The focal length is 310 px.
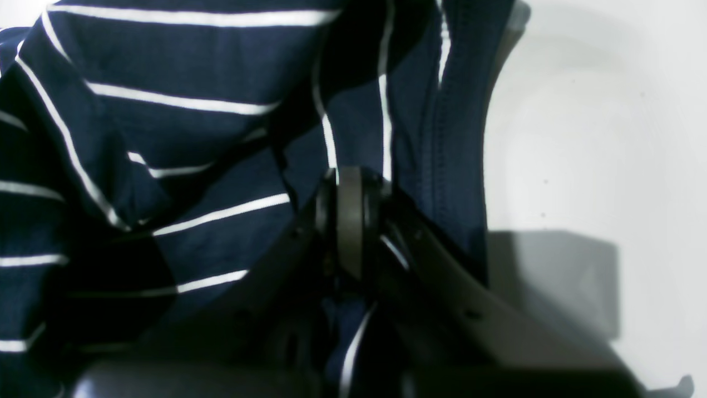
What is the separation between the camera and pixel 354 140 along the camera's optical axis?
0.14 m

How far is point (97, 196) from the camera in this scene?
135 millimetres

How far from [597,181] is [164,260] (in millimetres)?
194

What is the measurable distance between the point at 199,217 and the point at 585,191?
0.17 m

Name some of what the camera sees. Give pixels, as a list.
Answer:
- striped fabric (163, 71)

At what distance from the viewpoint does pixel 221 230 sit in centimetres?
14.0

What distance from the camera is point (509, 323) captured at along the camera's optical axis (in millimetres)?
53

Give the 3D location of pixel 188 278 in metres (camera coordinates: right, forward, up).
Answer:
(-0.077, 0.141, -0.037)

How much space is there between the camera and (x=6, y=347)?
110 mm

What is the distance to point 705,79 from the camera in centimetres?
11.9

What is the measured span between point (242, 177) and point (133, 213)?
0.173ft

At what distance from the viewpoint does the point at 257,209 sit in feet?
0.46

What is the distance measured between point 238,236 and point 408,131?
8.9 cm

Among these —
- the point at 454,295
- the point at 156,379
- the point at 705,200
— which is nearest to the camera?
the point at 156,379

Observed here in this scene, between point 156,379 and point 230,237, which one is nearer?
point 156,379

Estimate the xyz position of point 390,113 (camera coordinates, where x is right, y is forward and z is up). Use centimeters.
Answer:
(1.6, 13.4, 3.7)

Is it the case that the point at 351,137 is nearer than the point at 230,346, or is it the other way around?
the point at 230,346

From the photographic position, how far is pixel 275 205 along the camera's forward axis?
0.453ft
